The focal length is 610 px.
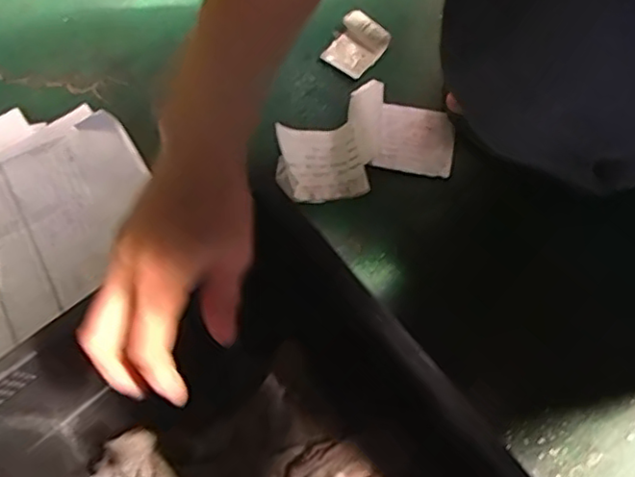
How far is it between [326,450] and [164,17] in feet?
1.49

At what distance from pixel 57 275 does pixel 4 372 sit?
0.486ft

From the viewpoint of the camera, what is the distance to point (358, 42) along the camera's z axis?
0.61 metres

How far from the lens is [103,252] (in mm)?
574

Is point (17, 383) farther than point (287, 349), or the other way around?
point (287, 349)

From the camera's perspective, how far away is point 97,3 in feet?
2.20

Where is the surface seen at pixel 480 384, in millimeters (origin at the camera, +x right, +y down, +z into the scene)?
(137, 119, 502)

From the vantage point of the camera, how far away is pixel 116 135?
1.944 feet

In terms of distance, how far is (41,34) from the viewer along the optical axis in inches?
25.90

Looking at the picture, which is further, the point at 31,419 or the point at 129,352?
the point at 31,419

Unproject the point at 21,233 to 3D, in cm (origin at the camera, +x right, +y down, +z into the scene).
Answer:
(-24.1, -0.9, 58.1)

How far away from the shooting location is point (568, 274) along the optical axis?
1.655ft

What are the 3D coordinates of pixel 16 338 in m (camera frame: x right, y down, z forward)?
(-0.229, 0.075, 0.556)

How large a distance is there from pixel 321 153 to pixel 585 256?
25.7cm

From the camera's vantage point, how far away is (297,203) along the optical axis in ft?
1.80

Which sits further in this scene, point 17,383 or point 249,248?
point 17,383

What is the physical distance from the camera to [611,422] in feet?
1.53

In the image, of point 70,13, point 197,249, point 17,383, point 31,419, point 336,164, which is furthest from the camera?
point 70,13

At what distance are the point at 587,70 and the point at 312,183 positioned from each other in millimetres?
399

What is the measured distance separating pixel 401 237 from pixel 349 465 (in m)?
0.19

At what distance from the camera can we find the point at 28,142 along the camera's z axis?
612 mm

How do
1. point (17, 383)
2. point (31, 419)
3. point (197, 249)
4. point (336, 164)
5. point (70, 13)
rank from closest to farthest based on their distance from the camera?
point (197, 249)
point (17, 383)
point (31, 419)
point (336, 164)
point (70, 13)

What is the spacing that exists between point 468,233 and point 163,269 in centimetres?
28.8
